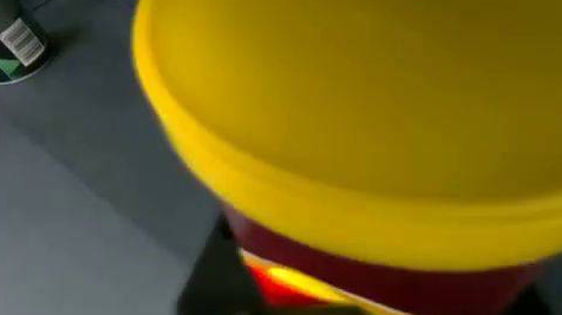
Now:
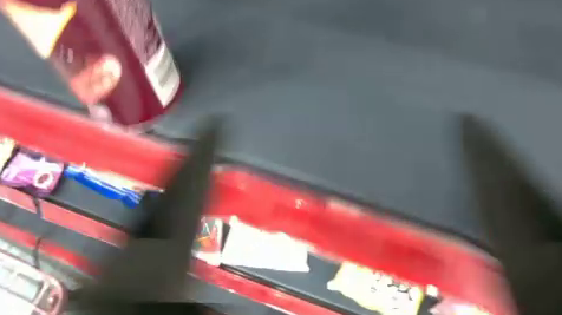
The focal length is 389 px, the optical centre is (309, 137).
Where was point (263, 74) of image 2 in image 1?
out of view
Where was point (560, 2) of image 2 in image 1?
out of view
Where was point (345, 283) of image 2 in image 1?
out of view
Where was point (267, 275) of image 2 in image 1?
out of view
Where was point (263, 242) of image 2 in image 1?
out of view
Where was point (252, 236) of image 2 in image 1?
out of view
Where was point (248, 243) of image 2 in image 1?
out of view
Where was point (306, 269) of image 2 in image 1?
out of view
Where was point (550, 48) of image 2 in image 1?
out of view
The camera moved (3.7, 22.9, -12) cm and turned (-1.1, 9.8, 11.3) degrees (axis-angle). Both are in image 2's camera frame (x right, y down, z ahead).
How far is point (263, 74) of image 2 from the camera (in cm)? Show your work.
In image 1: out of view, so can't triangulate
Depth by eye ≈ 28.3 cm
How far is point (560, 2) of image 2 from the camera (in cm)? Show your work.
In image 1: out of view, so can't triangulate
Depth by eye ≈ 33.1 cm
